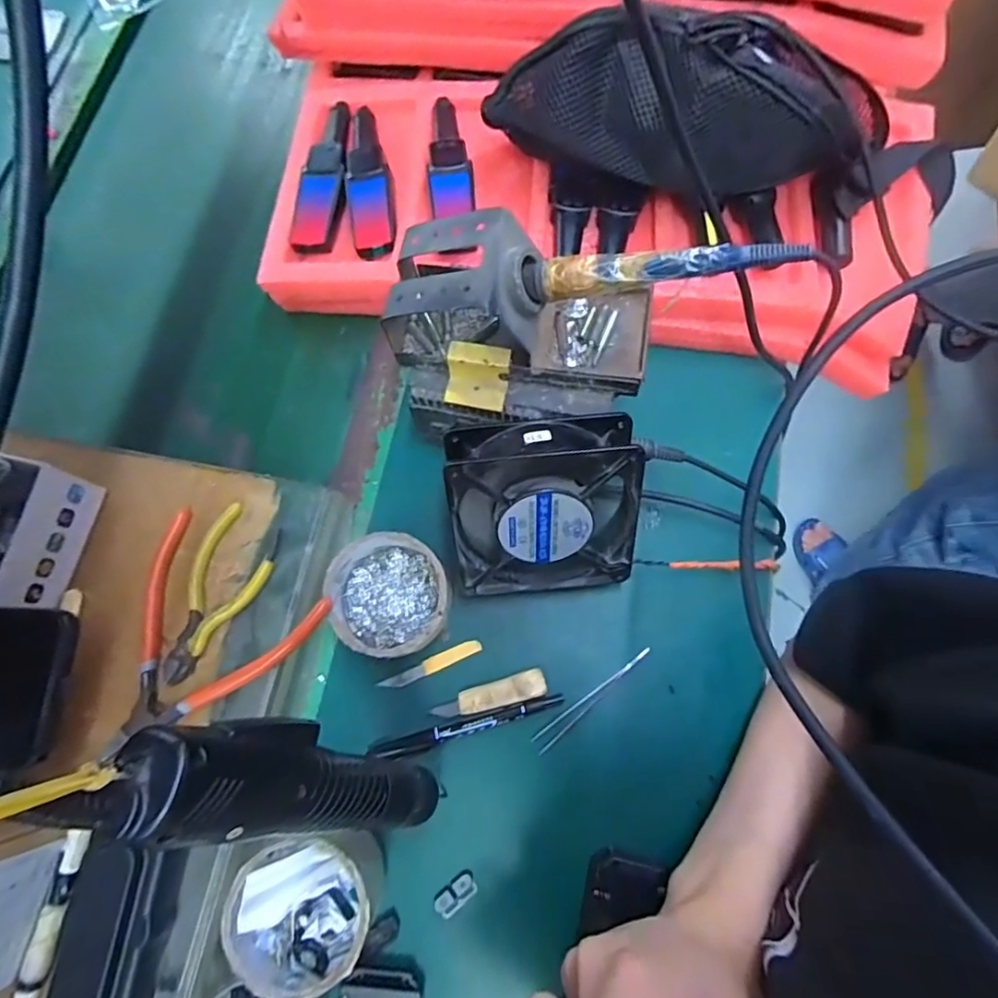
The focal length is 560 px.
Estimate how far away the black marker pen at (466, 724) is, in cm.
39.2
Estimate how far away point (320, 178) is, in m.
0.47
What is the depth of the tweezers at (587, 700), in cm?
40.0
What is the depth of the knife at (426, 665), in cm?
40.9
